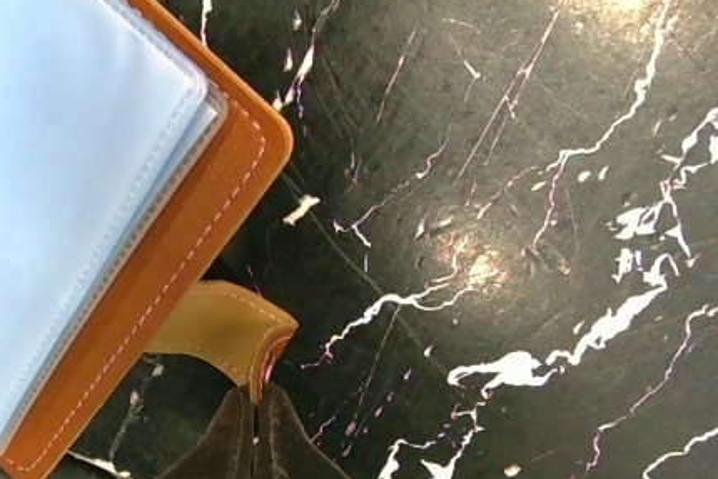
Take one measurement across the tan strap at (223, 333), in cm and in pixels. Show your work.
Real size ≈ 1.9 cm
Edge pixels: (209, 363), (245, 290)
Size in the image = √((245 - 209)² + (363 - 290)²) = 81 px
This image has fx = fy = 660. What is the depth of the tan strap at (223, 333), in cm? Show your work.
Distance = focal length × real size / size in the image = 660 × 1.9 / 81 = 15.5 cm
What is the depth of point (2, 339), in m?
0.13
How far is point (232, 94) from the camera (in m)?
0.11
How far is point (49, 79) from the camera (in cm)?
11.0
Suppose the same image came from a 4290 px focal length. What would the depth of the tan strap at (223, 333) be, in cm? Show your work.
Distance = focal length × real size / size in the image = 4290 × 1.9 / 81 = 100.6 cm
